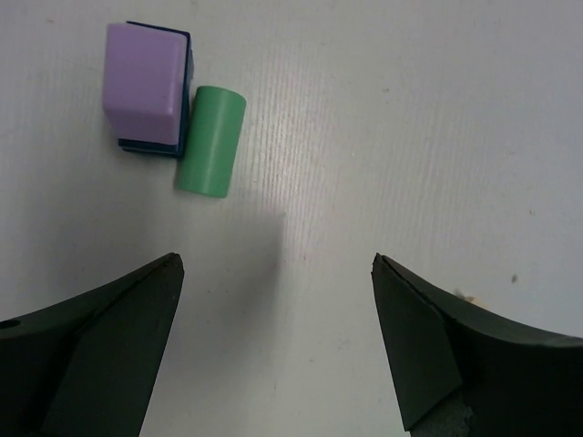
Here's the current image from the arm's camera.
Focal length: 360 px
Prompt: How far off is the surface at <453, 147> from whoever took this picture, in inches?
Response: 10.4

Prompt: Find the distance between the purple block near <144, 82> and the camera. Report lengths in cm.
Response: 14.9

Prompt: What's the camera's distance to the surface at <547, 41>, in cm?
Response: 27.0

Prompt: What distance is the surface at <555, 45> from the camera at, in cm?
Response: 27.2

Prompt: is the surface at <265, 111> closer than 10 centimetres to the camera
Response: no

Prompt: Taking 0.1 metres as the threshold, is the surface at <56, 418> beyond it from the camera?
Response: no

